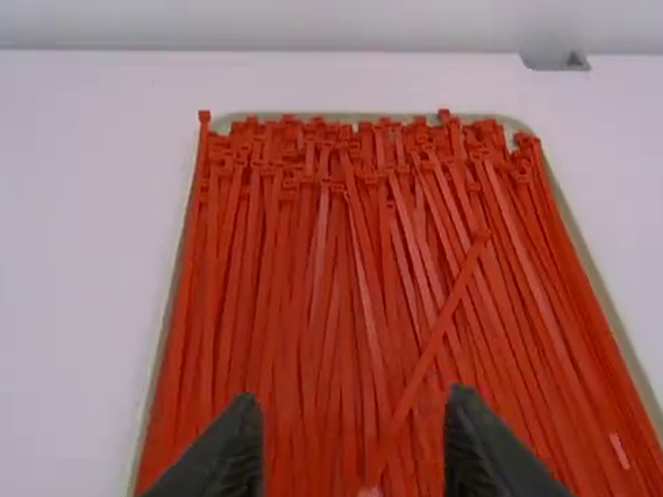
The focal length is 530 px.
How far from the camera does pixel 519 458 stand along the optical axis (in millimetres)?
68

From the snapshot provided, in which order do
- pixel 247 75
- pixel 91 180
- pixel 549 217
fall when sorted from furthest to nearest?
pixel 247 75 > pixel 91 180 > pixel 549 217

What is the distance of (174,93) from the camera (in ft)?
1.50

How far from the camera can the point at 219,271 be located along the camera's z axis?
0.32m

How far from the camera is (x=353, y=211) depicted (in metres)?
0.35

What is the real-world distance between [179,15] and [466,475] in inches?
20.43

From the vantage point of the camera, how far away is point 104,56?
1.617 feet

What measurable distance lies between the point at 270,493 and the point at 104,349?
122mm

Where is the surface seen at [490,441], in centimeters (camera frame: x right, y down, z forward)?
(2.1, 2.6, 7.2)

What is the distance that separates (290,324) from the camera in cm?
29.8

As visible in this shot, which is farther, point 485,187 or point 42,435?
point 485,187

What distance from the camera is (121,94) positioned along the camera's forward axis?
452 millimetres

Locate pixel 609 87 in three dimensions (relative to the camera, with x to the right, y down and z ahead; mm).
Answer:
(263, -152, 483)

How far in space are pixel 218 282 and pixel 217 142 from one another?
0.432 ft

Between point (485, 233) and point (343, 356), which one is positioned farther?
point (485, 233)

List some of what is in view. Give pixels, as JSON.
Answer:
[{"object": "crossing tie", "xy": [439, 316]}]

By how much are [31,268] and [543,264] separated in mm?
316

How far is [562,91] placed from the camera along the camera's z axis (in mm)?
476
